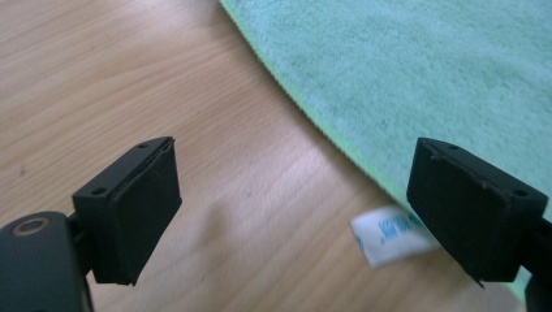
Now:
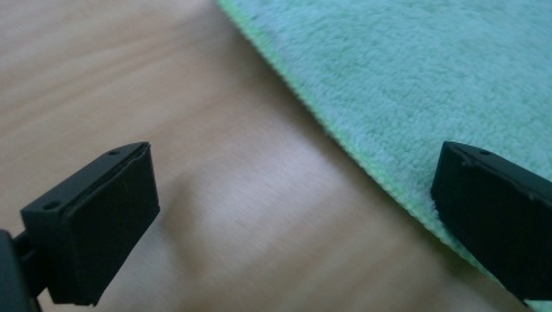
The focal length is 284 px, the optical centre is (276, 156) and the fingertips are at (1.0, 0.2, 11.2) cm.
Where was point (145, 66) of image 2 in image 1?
[161, 83]
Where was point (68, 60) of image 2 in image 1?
[96, 81]
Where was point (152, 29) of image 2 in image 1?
[164, 53]
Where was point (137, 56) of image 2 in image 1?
[153, 75]
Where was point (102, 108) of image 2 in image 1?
[130, 117]
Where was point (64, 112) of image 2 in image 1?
[99, 122]
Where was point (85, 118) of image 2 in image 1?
[117, 126]
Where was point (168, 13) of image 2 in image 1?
[176, 40]
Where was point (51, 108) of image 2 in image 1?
[87, 120]
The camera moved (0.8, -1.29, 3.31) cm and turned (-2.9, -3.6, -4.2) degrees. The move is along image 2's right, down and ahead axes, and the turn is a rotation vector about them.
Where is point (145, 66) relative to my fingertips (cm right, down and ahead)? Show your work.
Same point in image 1: (161, 83)
Lens distortion: small
Corrected for the turn = (161, 83) rotated by (2.9, 3.6, 4.2) degrees = (186, 62)
Disparity in x = 186 − 145 = 41 px
Pixels from centre = 186 − 276 = -90 px
Depth = (focal length × move right − pixels from centre × move ahead) / disparity = (284 × 0.8 − (-90) × 3.31) / 41 = (227.2 − (-297.9)) / 41 = 525.1 / 41 = 12.8 cm
Right of the camera = (x − centre x) × depth / focal length = (145 − 276) × 12.8 / 284 = -5.9 cm
Down from the camera = (y − centre y) × depth / focal length = (66 − 156) × 12.8 / 284 = -4.1 cm
Offset = (right, down, depth) − fingertips = (-5.9, -4.1, 12.8) − (1.0, 0.2, 11.2) = (-6.9, -4.3, 1.6) cm
Between the fingers? no
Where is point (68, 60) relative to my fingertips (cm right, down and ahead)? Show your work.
Same point in image 1: (96, 81)
Lens distortion: small
Corrected for the turn = (96, 81) rotated by (2.9, 3.6, 4.2) degrees = (124, 56)
Disparity in x = 124 − 68 = 56 px
Pixels from centre = 124 − 276 = -152 px
Depth = (focal length × move right − pixels from centre × move ahead) / disparity = (284 × 0.8 − (-152) × 3.31) / 56 = (227.2 − (-503.12)) / 56 = 730.32 / 56 = 13.0 cm
Right of the camera = (x − centre x) × depth / focal length = (68 − 276) × 13.0 / 284 = -9.5 cm
Down from the camera = (y − centre y) × depth / focal length = (60 − 156) × 13.0 / 284 = -4.4 cm
Offset = (right, down, depth) − fingertips = (-9.5, -4.4, 13.0) − (1.0, 0.2, 11.2) = (-10.5, -4.6, 1.8) cm
Between the fingers? no
